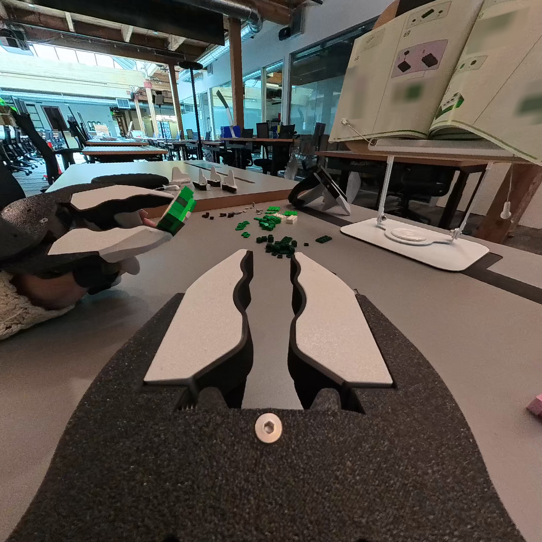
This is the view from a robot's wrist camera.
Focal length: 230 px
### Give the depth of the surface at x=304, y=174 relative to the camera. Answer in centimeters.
Roughly 488.9 centimeters from the viewpoint.

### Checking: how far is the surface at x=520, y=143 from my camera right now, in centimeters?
Its depth is about 27.1 centimeters.

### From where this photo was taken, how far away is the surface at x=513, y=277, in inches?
13.0 inches or so.

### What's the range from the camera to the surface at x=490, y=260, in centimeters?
That's 37.8 centimeters.

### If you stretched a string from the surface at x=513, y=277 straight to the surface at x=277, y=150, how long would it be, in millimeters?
Looks like 3544 millimeters.

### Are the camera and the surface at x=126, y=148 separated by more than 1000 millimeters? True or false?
true

